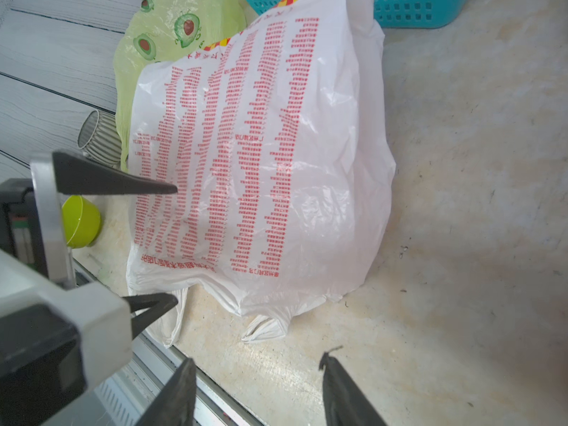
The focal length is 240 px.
[INFO] farther from viewpoint the spot at pixel 97,334 vs the spot at pixel 138,127: spot at pixel 138,127
[INFO] farther from viewpoint the spot at pixel 219,311 vs the spot at pixel 35,211: spot at pixel 219,311
[INFO] farther from viewpoint the spot at pixel 373,345 vs the spot at pixel 294,107: spot at pixel 373,345
[INFO] the spot at pixel 543,175 distance to camera (centimetres): 20
